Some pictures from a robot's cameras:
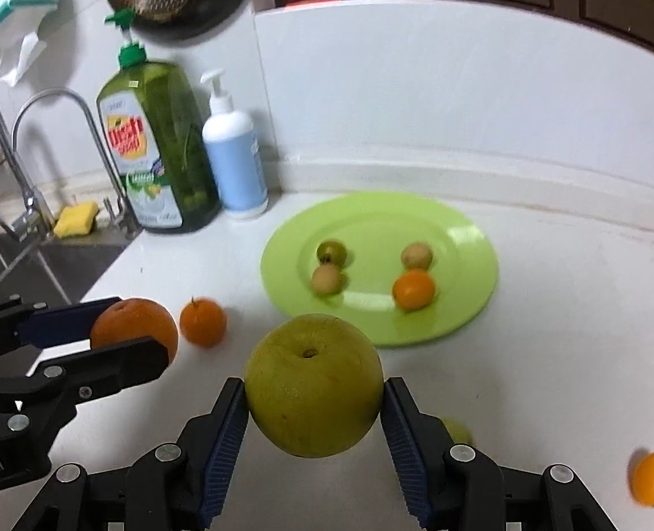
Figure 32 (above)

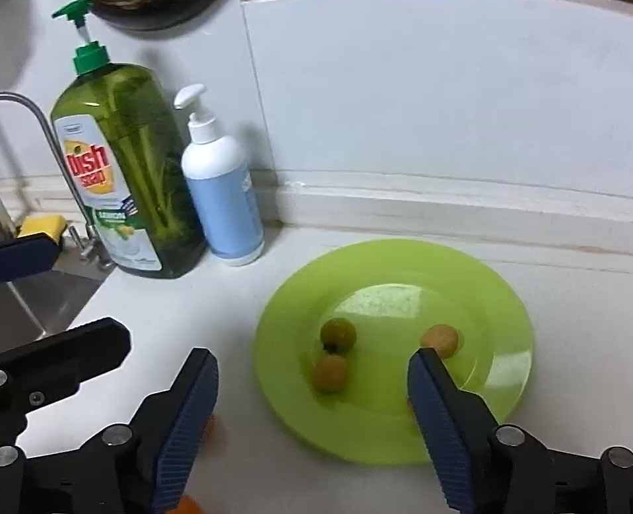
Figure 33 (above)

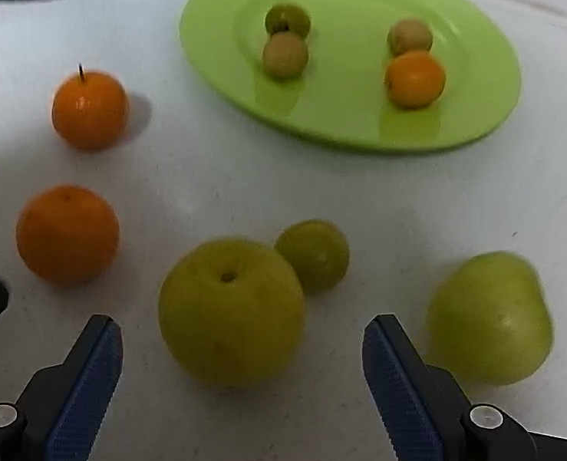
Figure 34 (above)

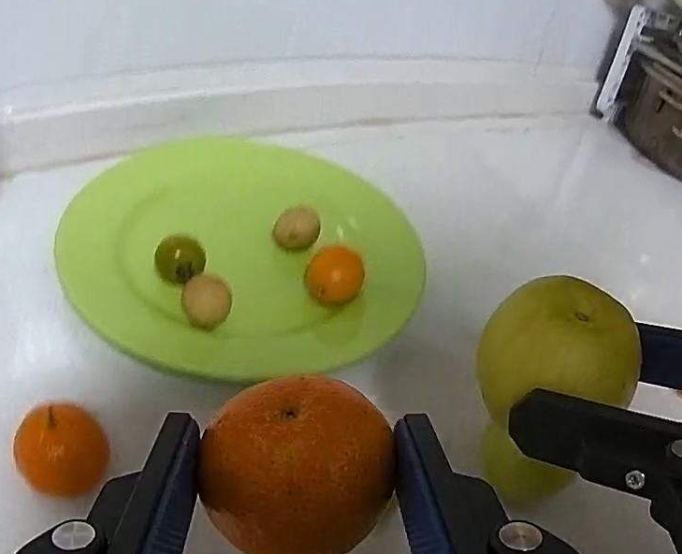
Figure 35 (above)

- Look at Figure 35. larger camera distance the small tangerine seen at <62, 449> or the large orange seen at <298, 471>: small tangerine
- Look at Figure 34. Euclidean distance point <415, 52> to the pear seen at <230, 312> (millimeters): 185
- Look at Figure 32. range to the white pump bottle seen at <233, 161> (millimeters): 378
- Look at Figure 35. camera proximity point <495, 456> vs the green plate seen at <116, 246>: point <495, 456>
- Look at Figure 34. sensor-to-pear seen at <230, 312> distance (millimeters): 137
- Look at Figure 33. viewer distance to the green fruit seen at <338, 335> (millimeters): 305
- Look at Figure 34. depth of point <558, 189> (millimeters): 237
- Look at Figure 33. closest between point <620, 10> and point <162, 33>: point <620, 10>
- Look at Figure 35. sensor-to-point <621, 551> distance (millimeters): 240
